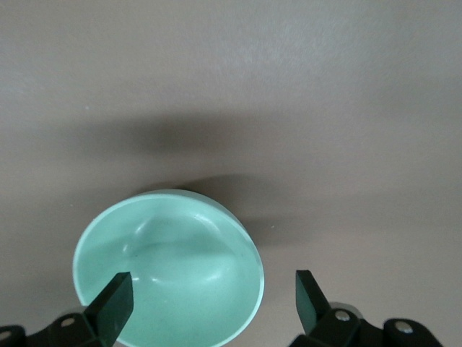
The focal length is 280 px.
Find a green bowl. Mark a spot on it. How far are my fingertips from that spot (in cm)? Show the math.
Where the fingertips would meet: pixel (214, 276), depth: about 16.4 cm
Green bowl: pixel (190, 256), depth: about 23.3 cm
Forward = object depth - fingertip depth = 23.3 - 16.4 = 6.9 cm
Right of the fingertips: about -2.5 cm
Down from the fingertips: about 0.8 cm
Straight-line distance = sqrt(forward^2 + right^2 + down^2) = sqrt(6.9^2 + (-2.5)^2 + 0.8^2) = 7.4 cm
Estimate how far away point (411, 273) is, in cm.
25.1
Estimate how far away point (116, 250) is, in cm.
22.4
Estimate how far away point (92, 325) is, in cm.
11.0
